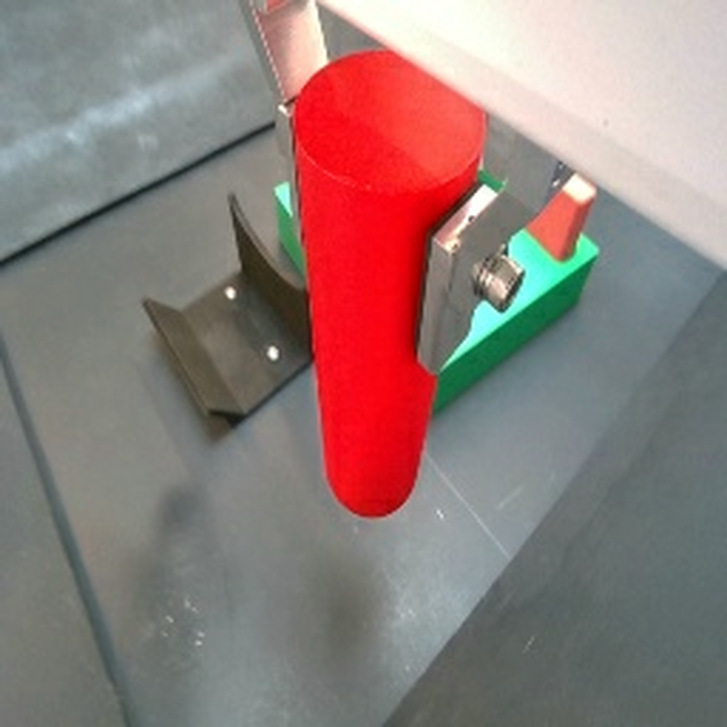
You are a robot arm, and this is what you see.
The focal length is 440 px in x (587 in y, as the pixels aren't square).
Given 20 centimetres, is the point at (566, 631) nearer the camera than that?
No

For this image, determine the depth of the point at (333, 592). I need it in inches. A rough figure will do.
12 inches

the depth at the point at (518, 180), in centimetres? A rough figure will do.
9 centimetres

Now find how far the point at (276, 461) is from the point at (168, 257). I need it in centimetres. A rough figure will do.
23 centimetres

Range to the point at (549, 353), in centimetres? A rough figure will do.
42 centimetres

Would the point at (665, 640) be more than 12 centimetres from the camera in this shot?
Yes

